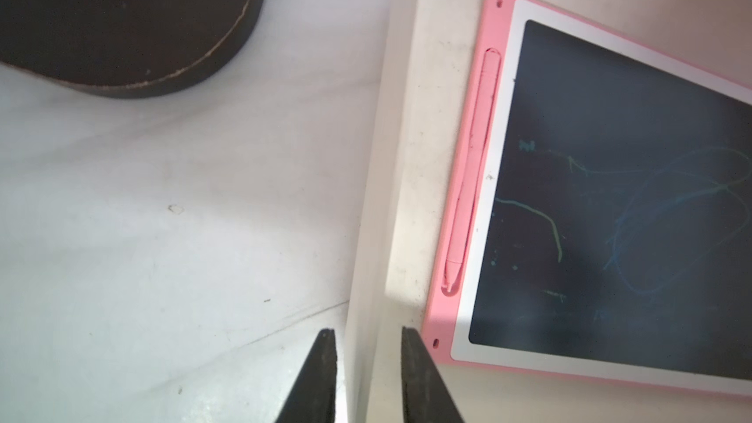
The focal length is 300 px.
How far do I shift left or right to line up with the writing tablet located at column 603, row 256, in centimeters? 12.9 centimeters right, approximately.
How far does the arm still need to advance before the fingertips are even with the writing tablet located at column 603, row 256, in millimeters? 59 millimeters more.
